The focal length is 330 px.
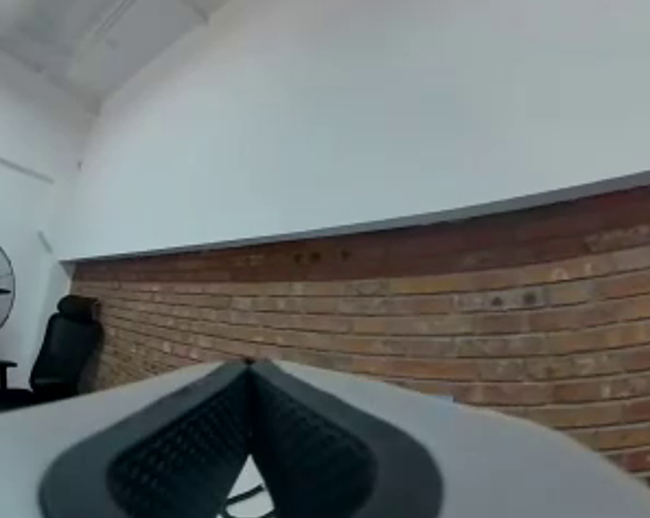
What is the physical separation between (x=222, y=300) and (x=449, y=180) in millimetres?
991

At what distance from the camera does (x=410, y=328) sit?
0.971 m

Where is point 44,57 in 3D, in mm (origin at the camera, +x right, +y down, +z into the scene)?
(-2502, -1793, 1945)

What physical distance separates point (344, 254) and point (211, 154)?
0.802 m

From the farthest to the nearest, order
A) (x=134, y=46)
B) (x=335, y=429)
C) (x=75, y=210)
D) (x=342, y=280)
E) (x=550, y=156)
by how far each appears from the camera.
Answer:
(x=75, y=210), (x=134, y=46), (x=342, y=280), (x=550, y=156), (x=335, y=429)

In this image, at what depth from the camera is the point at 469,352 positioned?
878mm

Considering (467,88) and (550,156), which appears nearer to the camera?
(550,156)

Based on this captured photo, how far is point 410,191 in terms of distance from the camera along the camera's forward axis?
903mm

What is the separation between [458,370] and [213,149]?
1.289m

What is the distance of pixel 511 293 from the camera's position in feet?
2.807

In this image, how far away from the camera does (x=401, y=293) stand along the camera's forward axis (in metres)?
1.005

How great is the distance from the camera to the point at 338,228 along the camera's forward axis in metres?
1.015

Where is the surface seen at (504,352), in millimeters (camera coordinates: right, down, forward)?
(461, 246, 834)

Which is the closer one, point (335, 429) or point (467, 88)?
point (335, 429)

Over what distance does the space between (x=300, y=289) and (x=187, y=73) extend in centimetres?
159.6

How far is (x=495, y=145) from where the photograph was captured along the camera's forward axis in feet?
2.631

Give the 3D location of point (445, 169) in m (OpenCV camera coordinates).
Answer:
(0.327, -0.229, 0.863)

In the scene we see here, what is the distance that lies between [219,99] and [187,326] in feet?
3.741

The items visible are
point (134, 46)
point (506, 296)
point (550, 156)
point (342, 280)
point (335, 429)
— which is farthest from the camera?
point (134, 46)

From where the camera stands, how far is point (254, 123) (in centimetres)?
128.9

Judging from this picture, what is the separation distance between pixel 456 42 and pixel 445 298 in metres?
0.770

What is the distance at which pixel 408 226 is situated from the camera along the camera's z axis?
0.967 metres

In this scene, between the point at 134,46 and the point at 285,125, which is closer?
the point at 285,125
